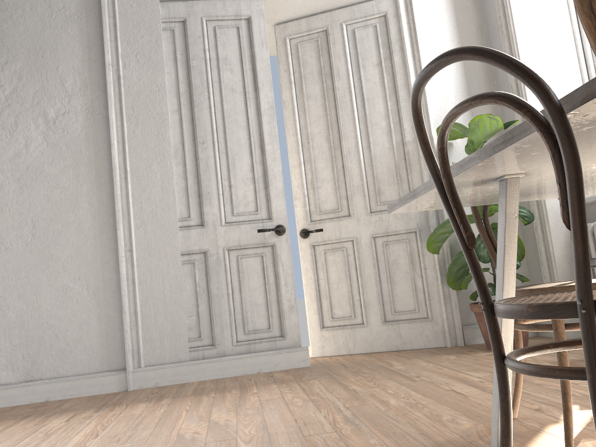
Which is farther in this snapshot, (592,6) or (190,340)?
(190,340)

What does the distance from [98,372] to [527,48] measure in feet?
12.5

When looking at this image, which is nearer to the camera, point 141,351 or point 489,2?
point 141,351

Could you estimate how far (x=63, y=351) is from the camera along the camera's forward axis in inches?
137

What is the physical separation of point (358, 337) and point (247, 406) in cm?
164

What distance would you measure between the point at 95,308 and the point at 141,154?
113cm

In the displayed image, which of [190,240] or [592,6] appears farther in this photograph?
[190,240]

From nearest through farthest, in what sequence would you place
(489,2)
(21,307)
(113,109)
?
(21,307) < (113,109) < (489,2)

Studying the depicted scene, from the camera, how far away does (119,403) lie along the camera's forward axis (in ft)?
9.84

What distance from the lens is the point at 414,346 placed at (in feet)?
12.7

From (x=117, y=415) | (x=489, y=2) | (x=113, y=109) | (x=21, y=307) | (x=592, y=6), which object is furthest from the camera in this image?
(x=489, y=2)

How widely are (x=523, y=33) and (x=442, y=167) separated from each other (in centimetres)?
329

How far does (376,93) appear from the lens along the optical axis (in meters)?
4.14

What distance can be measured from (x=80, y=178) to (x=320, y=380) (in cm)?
217

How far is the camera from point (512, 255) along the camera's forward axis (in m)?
1.36

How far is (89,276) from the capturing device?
3556mm

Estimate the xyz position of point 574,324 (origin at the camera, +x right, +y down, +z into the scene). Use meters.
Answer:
(0.80, 0.28, 1.49)

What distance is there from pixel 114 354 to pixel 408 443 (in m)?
2.46

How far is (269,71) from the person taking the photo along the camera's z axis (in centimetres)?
395

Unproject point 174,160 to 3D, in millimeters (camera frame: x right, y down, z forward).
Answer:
(-902, -495, 3781)

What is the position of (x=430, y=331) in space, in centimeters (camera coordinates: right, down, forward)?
(99, 77, 385)

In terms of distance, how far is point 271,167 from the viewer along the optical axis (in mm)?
3842

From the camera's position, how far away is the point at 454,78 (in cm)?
410
